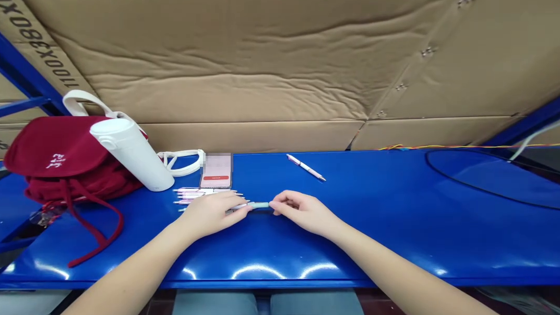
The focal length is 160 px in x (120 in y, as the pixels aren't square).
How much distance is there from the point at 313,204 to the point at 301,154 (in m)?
0.278

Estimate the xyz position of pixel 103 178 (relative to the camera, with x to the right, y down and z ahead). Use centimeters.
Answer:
(-34.0, 5.2, 24.5)

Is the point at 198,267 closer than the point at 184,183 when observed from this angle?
Yes

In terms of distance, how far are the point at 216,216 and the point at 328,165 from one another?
371mm

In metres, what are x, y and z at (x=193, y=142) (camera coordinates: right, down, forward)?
(-0.247, -0.059, 0.436)

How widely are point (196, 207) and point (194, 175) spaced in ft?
0.586

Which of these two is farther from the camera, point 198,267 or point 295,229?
point 295,229

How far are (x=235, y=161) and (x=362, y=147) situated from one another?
408 millimetres

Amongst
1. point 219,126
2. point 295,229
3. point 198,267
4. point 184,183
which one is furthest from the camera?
point 219,126

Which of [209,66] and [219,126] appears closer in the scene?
[209,66]

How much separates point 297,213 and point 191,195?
0.228 metres

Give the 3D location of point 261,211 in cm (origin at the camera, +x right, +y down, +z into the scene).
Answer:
(-4.0, 15.1, 33.4)

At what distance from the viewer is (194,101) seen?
14.37 inches

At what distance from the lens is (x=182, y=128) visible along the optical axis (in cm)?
39.9

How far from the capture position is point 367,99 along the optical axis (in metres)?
0.472

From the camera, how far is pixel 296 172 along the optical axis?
1.466 ft

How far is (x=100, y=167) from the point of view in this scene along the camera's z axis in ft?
0.805

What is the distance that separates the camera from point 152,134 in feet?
1.299

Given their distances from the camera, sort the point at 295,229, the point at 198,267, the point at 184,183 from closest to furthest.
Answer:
1. the point at 198,267
2. the point at 295,229
3. the point at 184,183

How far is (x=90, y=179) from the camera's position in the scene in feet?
0.773

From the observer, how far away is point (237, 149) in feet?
1.580

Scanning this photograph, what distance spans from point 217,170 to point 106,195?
0.246 m

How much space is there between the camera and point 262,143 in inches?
19.29
